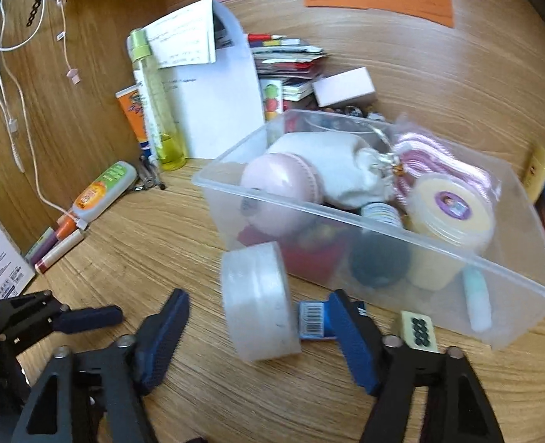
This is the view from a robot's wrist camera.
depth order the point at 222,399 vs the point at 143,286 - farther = The point at 143,286
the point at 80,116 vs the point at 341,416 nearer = The point at 341,416
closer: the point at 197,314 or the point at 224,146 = The point at 197,314
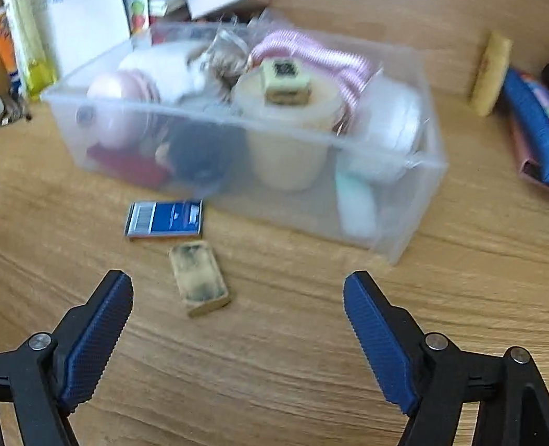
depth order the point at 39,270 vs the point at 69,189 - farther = The point at 69,189
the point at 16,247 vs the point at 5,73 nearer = The point at 16,247
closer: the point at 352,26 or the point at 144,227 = The point at 144,227
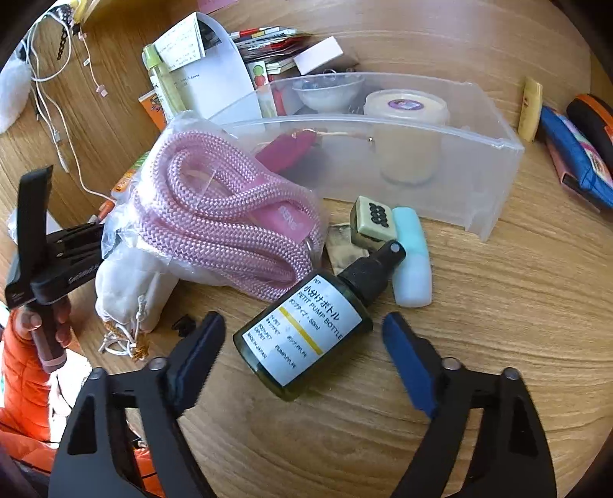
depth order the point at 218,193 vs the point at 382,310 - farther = The point at 382,310
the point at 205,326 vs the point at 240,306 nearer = The point at 205,326
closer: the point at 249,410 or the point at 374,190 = The point at 249,410
